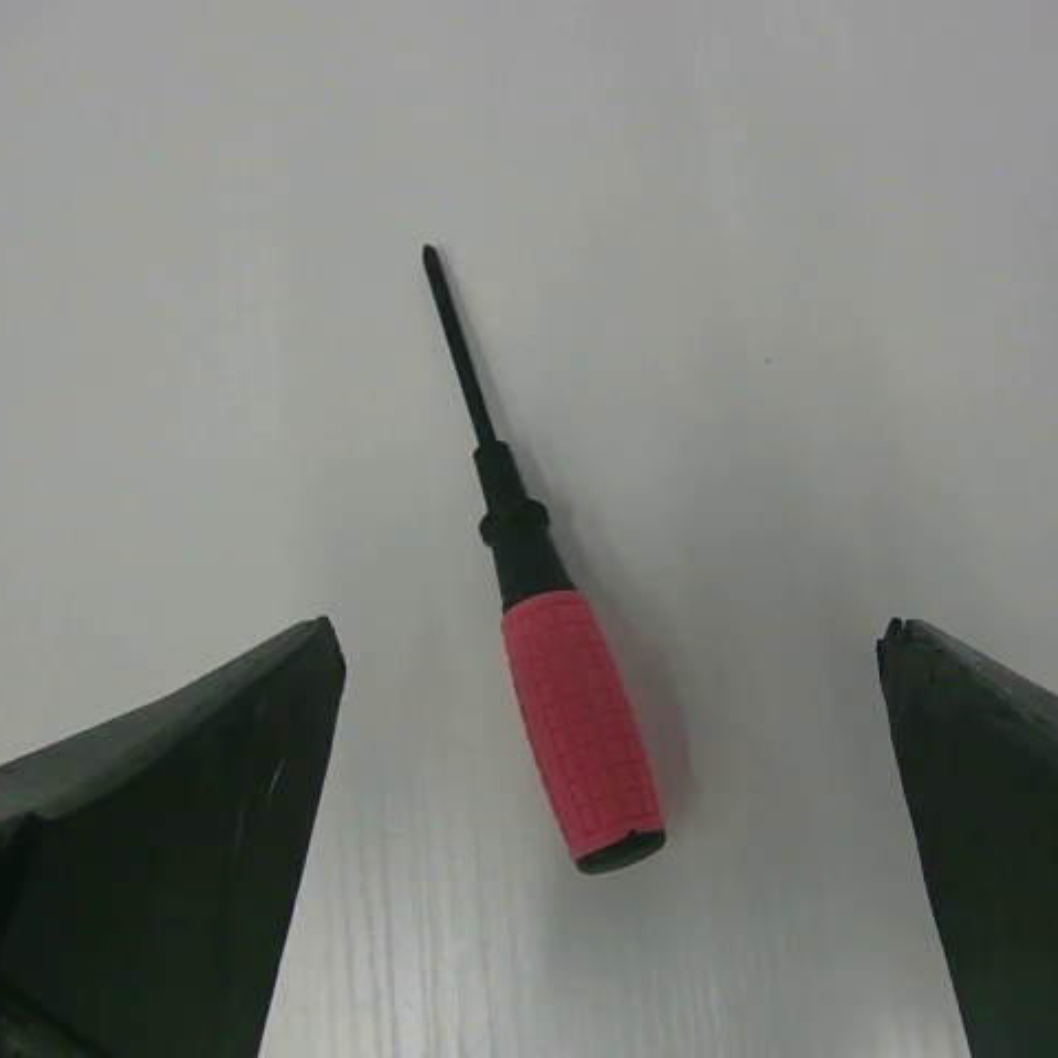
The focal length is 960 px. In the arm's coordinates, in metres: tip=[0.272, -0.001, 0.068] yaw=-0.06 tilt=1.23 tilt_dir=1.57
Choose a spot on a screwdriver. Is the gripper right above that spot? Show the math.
Screwdriver: pixel (574, 706)
Going straight down, the gripper lands at: (659, 700)
Offset right in the picture ≈ -0.014 m
Offset up in the picture ≈ -0.004 m
Picture right, in the arm's axes = (cos(yaw), sin(yaw)) = (cos(-0.06), sin(-0.06)) = (0.998, -0.060)
Picture up, in the arm's axes = (-sin(yaw), cos(yaw)) = (0.060, 0.998)
Move = offset right * picture right + offset up * picture up = -0.014 * (0.998, -0.060) + (-0.004) * (0.060, 0.998) = (-0.014, -0.003) m
Goal = tip + move = (0.272, -0.001) + (-0.014, -0.003) = (0.258, -0.004) m
Distance to move = sqrt((-0.014)^2 + (-0.003)^2) = 0.014 m
Lined up (within 0.02 m)? 0.014 < 0.02, so yes
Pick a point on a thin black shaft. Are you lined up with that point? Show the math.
Thin black shaft: pixel (433, 258)
Going straight down, the gripper lands at: (659, 700)
Offset right in the picture ≈ -0.057 m
Offset up in the picture ≈ 0.117 m
Picture right, in the arm's axes = (cos(yaw), sin(yaw)) = (cos(-0.06), sin(-0.06)) = (0.998, -0.060)
Picture up, in the arm's axes = (-sin(yaw), cos(yaw)) = (0.060, 0.998)
Move = offset right * picture right + offset up * picture up = -0.057 * (0.998, -0.060) + 0.117 * (0.060, 0.998) = (-0.050, 0.120) m
Goal = tip + move = (0.272, -0.001) + (-0.050, 0.120) = (0.222, 0.119) m
Distance to move = sqrt((-0.050)^2 + 0.120^2) = 0.130 m
Lined up (within 0.02 m)? 0.130 >= 0.02, so no
